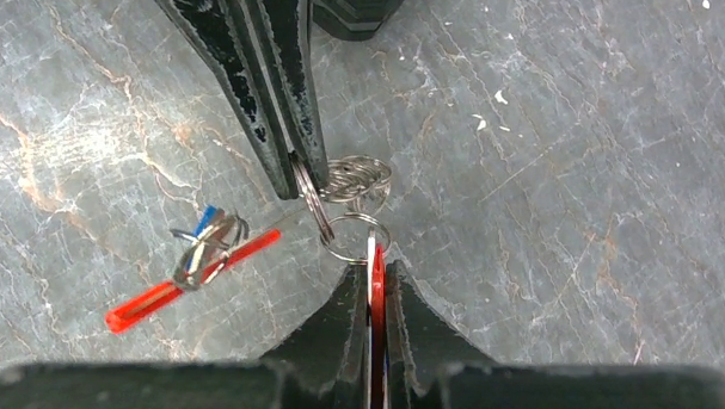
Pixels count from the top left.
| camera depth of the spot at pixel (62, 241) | 31 centimetres |
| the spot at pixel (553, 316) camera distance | 36 centimetres |
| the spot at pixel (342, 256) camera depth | 33 centimetres |
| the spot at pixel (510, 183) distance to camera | 36 centimetres |
